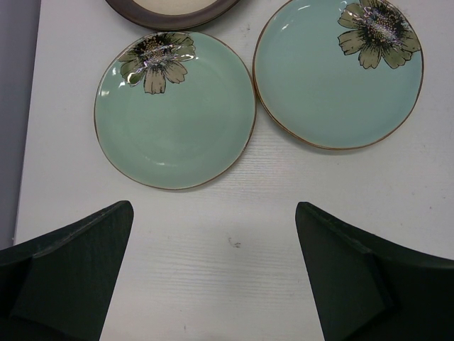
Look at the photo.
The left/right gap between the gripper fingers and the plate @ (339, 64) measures 14.7 cm right.
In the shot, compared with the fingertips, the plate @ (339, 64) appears higher.
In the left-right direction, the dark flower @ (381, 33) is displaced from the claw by 19.6 cm right.
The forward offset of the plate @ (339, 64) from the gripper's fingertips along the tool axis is 24.0 cm.
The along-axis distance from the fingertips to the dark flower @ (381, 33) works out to 26.3 cm.
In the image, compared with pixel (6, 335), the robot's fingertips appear higher.
